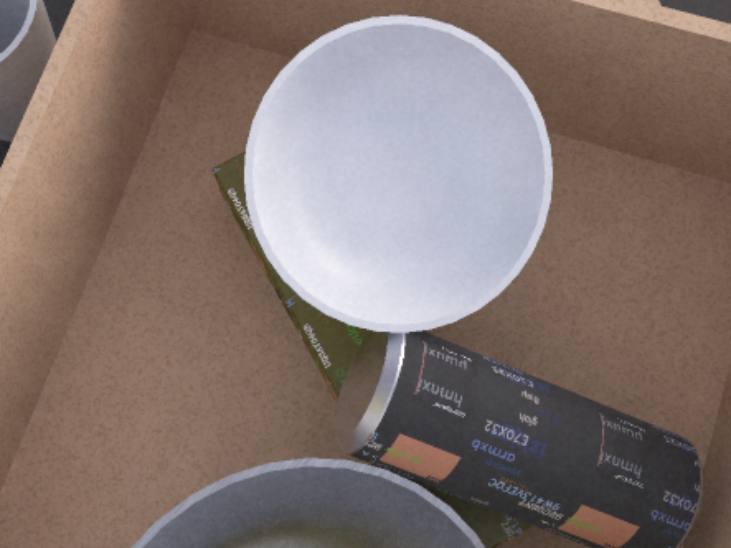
Operator: Between the surface at (x=466, y=334) and the bowl @ (x=398, y=174), which is at greater depth?
Robot: The surface at (x=466, y=334) is further.
Operator: Please estimate how far the bowl @ (x=398, y=174) lies from the can @ (x=520, y=446).
Robot: I get 0.110m.
Operator: Between the can @ (x=520, y=446) and the surface at (x=657, y=299), which is nearer the lens?
Robot: That's the can @ (x=520, y=446).
Operator: Checking: how far is the surface at (x=131, y=372) from my camera right now?
Robot: Maybe 0.495m.
Operator: Depth reading at the surface at (x=278, y=99)?
Robot: Estimated at 0.390m.
Operator: Depth of the surface at (x=679, y=212) from the viewer?
Robot: It's roughly 0.512m from the lens.
Operator: What's the spatial distance between the surface at (x=679, y=212) and the surface at (x=693, y=134)?
Robot: Just about 0.044m.
Operator: How far does the camera sit from the surface at (x=104, y=439)?
Robot: Roughly 0.487m from the viewpoint.
